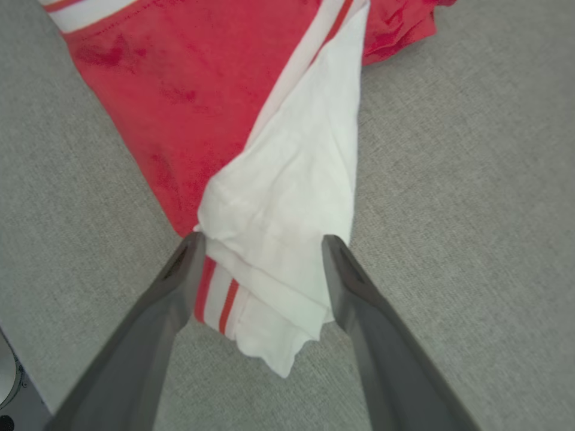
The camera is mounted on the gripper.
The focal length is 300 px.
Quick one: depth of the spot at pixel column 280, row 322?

12.5 cm

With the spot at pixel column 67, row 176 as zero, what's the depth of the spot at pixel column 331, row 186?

-2.3 cm

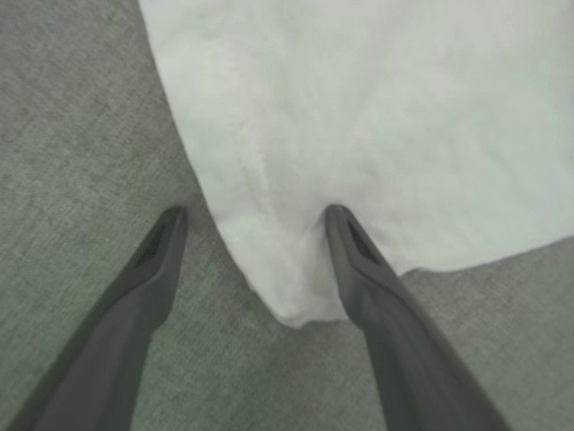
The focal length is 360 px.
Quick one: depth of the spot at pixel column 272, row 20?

8.0 cm

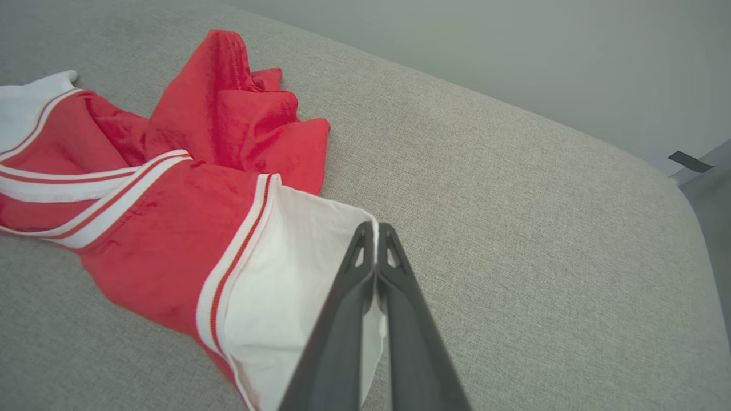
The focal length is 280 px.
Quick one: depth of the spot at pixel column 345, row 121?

28.8 cm

